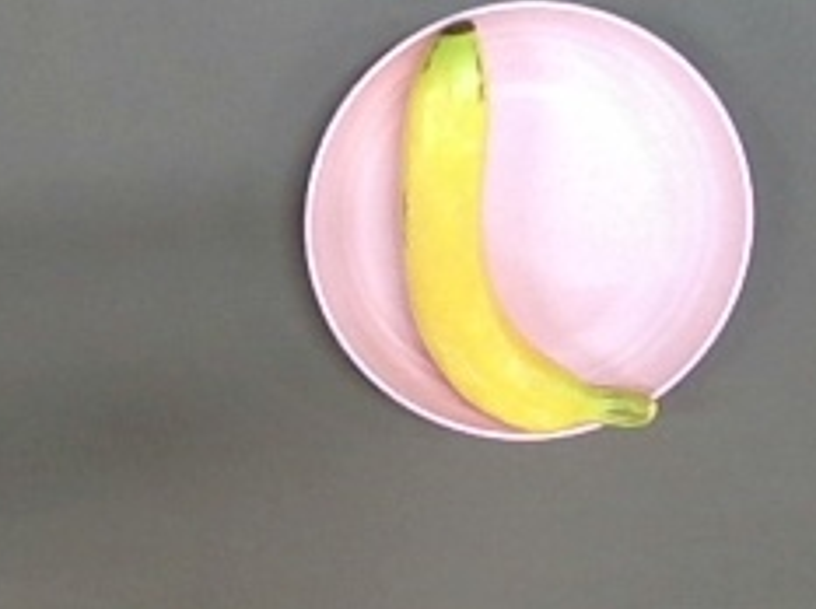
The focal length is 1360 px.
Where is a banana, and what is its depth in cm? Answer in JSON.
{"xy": [478, 344], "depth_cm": 60.1}
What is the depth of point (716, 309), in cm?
60.7
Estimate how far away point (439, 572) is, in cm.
65.8
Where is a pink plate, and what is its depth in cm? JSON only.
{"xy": [618, 201], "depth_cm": 61.8}
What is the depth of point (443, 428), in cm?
64.5
